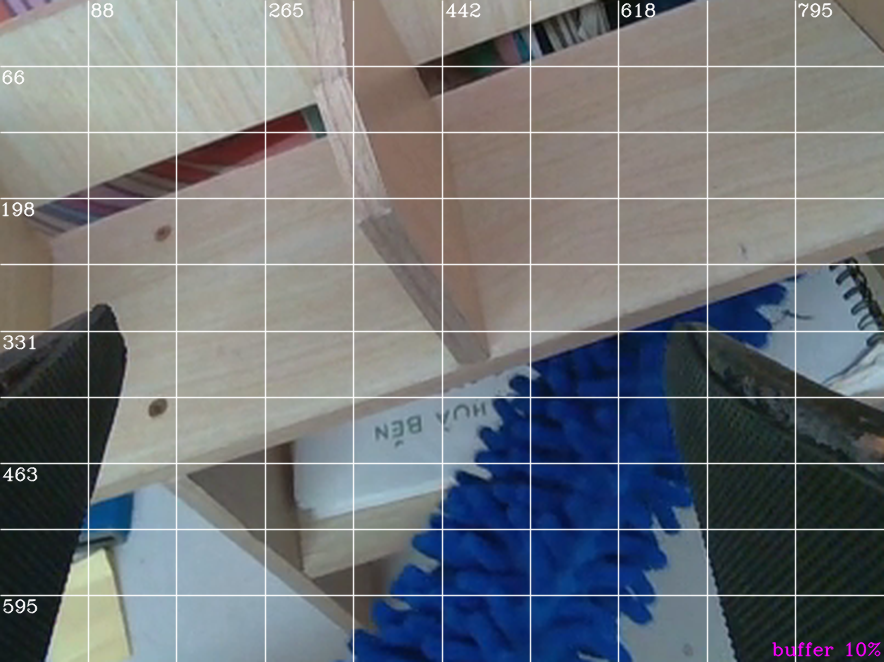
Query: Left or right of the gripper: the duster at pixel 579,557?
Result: right
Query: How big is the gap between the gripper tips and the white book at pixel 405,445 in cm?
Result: 28.8
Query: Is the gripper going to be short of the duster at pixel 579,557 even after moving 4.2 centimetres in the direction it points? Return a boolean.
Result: false
